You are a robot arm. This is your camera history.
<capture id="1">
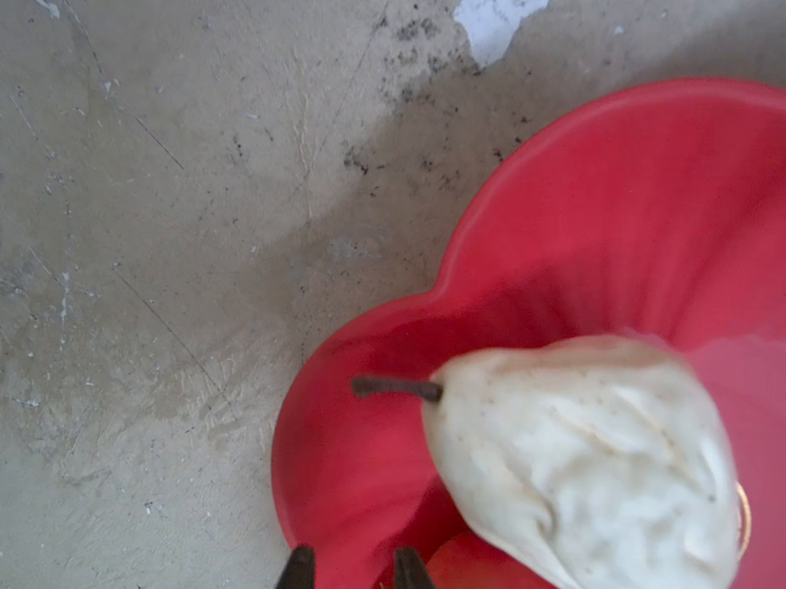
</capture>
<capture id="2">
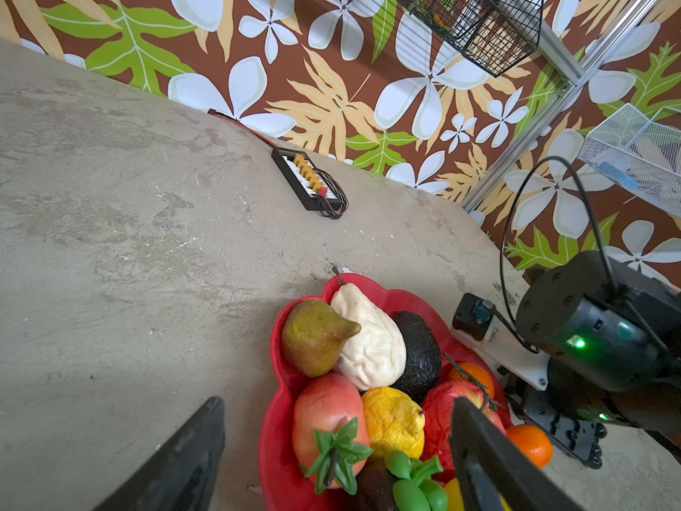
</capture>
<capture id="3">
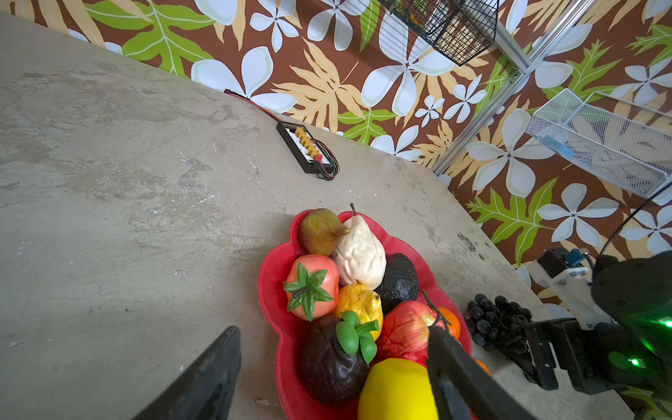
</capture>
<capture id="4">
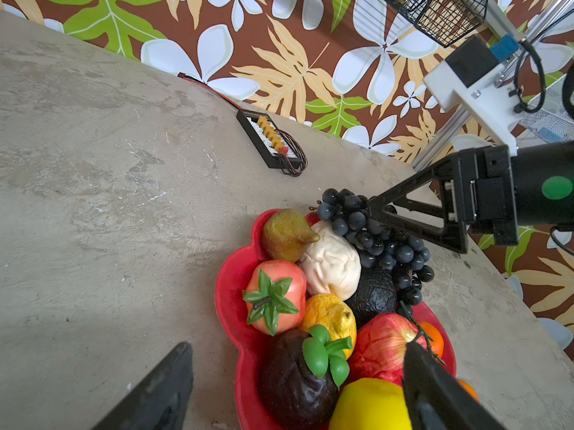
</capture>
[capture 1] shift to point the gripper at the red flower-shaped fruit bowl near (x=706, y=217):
Right: 3.5 in and up: 2.5 in.
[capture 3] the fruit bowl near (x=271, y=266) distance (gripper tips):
5.4 in.
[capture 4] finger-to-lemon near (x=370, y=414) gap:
4.2 in.
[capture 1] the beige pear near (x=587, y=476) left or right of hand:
Right.
